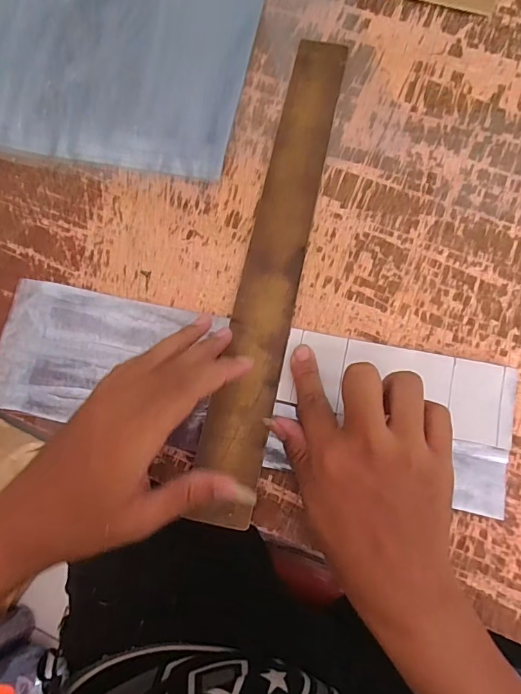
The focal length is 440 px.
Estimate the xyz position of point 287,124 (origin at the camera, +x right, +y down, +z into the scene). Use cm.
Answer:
(2.5, -20.2, 40.2)

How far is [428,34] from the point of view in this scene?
0.43 metres

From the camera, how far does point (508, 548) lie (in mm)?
305

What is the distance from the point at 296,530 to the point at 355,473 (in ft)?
0.27

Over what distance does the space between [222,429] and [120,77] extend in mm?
347

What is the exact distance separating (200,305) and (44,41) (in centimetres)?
30.9

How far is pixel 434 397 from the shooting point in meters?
0.33

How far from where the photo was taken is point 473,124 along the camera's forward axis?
0.40 meters

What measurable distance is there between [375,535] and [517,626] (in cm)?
13.4

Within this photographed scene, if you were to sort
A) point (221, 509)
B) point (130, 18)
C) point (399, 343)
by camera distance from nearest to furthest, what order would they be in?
point (221, 509) < point (399, 343) < point (130, 18)

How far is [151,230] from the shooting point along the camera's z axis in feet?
1.25

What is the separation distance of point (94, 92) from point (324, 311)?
0.983 feet

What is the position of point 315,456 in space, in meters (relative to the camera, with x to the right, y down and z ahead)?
(0.035, 0.069, 0.279)

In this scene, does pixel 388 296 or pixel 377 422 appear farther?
pixel 388 296

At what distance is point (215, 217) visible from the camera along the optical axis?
0.38 m

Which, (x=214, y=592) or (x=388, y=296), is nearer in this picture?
(x=388, y=296)

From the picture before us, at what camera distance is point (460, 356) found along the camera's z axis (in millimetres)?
342

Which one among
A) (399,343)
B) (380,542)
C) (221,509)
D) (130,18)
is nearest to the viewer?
(380,542)

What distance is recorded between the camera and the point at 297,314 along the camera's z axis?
1.169 feet

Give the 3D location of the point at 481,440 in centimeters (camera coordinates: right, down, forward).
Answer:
(15.9, 6.7, 31.8)

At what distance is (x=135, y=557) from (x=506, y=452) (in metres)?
0.40

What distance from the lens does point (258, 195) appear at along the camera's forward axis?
1.270 feet

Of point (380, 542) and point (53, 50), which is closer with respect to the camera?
point (380, 542)
